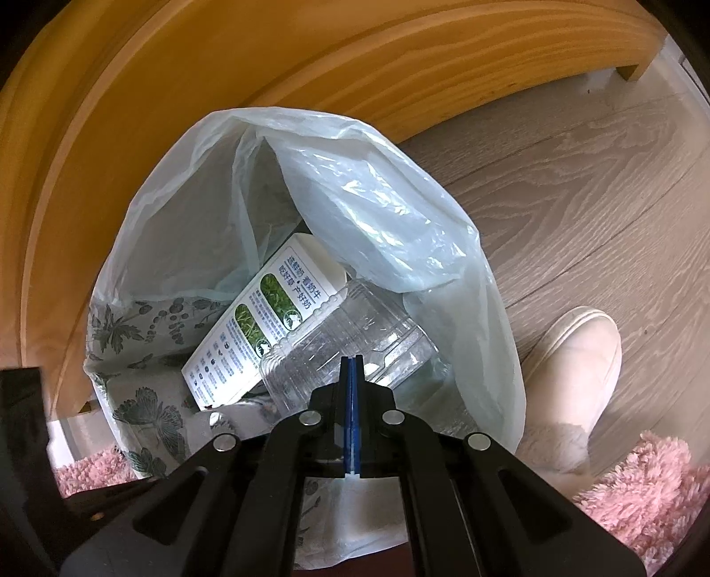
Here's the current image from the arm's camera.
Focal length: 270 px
What depth does the camera see the spot at [193, 188] at? Tell me briefly. -> The spot at [193, 188] sits about 11.4 cm away.
Range to the spot at [547, 305]? Tell me briefly. -> 22.2 cm, roughly.
Guess how far the spot at [199, 295] is from the lens. Tell me briefly. -> It's about 20.1 cm away.
What's the z-distance of the spot at [296, 432] from the camera? Tell me briefly. -> It's about 7.1 cm away.
Can you tell how far the spot at [183, 154] is from the camera? Tell me briefly. -> I'd say 9.3 cm.
Tell me how far into the scene the spot at [340, 275] sits, measured from the camera. Tell me briefly. -> 18.9 cm, roughly.
